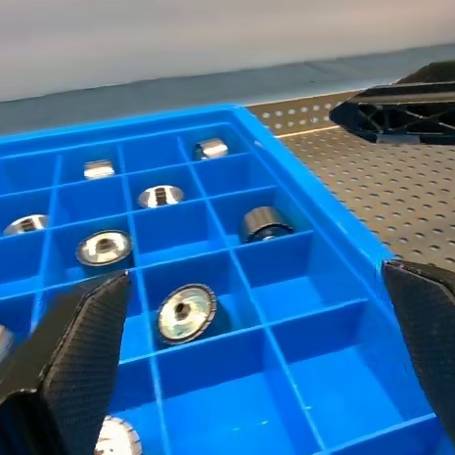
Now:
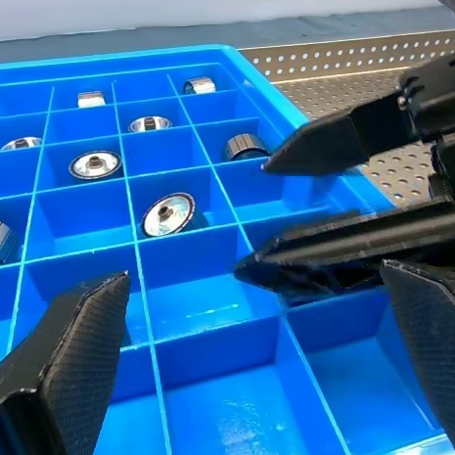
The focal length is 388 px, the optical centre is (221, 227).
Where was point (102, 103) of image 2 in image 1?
[110, 173]
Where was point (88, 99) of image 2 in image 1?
[95, 169]
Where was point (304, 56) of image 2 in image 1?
[315, 107]
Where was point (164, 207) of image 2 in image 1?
[181, 304]
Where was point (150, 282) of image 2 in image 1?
[168, 391]
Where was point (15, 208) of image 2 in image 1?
[18, 308]
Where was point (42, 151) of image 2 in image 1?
[47, 235]
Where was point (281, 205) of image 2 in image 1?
[306, 284]
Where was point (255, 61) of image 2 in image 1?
[265, 115]
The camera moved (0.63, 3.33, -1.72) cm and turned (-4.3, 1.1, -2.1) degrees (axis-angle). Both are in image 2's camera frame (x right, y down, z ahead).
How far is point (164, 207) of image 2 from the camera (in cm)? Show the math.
Same point in image 1: (181, 304)
Lens distortion: small
Without the rotation = (181, 304) rotated by (4.3, -1.1, 2.1) degrees = (172, 273)
Parallax in y = 273 - 207 = 66 px
Pixels from centre = 273 - 227 = 46 px
Depth = (focal length * move down - pixels from centre * move ahead) / parallax = (388 * 3.33 - 46 * (-1.72)) / 66 = (1292.04 - (-79.12)) / 66 = 1371.16 / 66 = 20.8 cm
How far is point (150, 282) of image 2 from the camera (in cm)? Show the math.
Same point in image 1: (168, 391)
Lens distortion: small
Without the rotation = (168, 391) rotated by (4.3, -1.1, 2.1) degrees = (157, 356)
Parallax in y = 356 - 282 = 74 px
Pixels from centre = 356 - 227 = 129 px
Depth = (focal length * move down - pixels from centre * move ahead) / parallax = (388 * 3.33 - 129 * (-1.72)) / 74 = (1292.04 - (-221.88)) / 74 = 1513.92 / 74 = 20.5 cm
